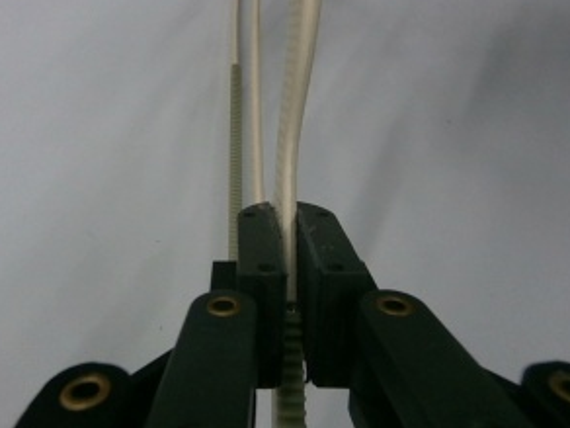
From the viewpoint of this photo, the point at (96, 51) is 10.4 in away.
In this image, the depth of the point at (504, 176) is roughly 9.1 in.
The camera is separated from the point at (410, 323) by 2.8 in.
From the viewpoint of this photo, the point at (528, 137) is 9.8 in away.
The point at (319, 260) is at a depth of 3.3 in.
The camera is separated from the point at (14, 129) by 8.8 in.
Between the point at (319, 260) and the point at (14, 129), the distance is 8.5 in.
